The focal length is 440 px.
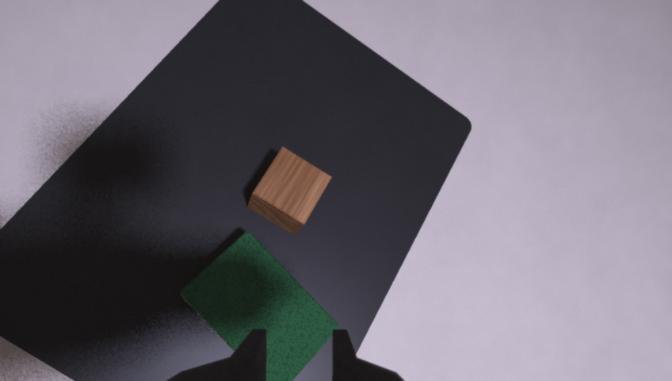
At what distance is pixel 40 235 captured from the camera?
0.292 metres

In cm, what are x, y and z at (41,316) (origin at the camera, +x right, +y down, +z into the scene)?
(-18.5, 7.9, 28.0)

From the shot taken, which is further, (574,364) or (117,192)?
(574,364)

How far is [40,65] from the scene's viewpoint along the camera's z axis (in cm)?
32.3

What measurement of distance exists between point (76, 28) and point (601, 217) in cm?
48.6

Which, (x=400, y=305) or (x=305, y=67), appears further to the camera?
(x=305, y=67)

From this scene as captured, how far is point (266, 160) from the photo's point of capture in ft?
1.146

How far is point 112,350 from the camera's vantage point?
28.5cm

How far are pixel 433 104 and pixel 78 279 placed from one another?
31.6cm

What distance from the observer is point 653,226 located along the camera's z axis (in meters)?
0.444

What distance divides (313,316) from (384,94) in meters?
0.207

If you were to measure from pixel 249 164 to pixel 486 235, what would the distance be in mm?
212

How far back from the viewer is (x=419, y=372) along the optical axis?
0.338 metres

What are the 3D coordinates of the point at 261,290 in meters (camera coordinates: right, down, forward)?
(-0.049, 0.065, 0.288)

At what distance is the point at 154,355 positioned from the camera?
0.955 ft

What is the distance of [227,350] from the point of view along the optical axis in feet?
0.997

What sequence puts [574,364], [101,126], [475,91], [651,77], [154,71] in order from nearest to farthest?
[101,126] < [154,71] < [574,364] < [475,91] < [651,77]
